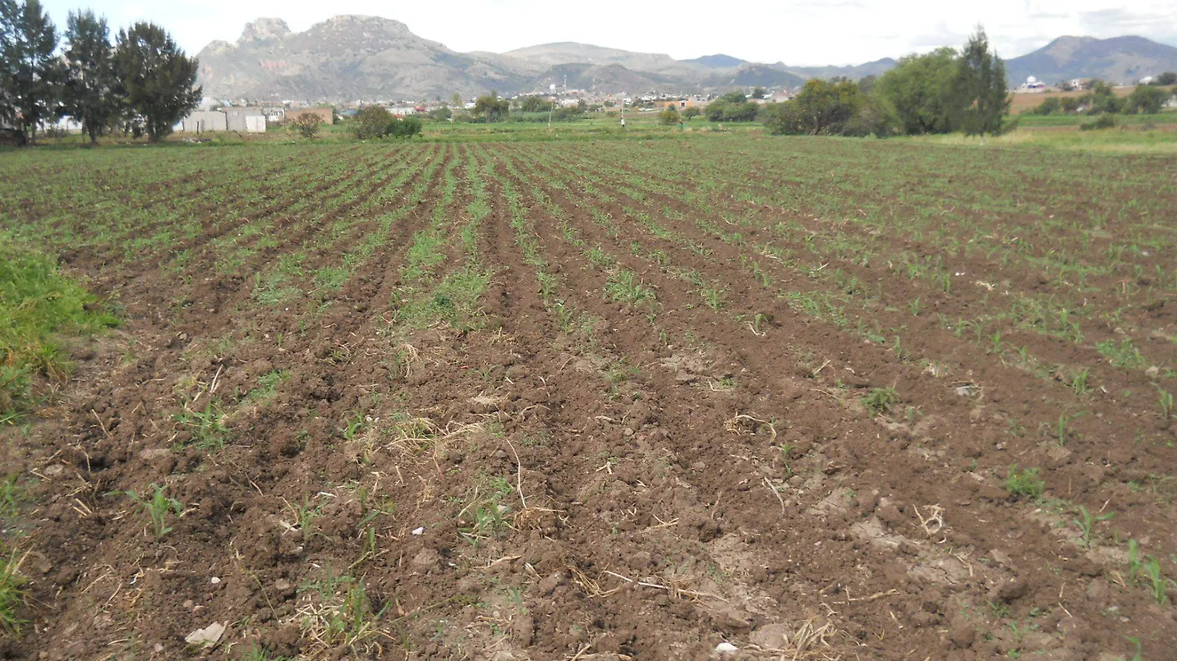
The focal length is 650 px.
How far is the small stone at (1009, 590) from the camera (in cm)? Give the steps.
Edges: (994, 597), (1027, 582)
Real size: about 20.2 cm
Size in pixels = sqrt((1027 - 994)^2 + (597 - 582)^2) = 36 px
Depth = focal length * real size / size in pixels = 650 * 20.2 / 36 = 364.7 cm
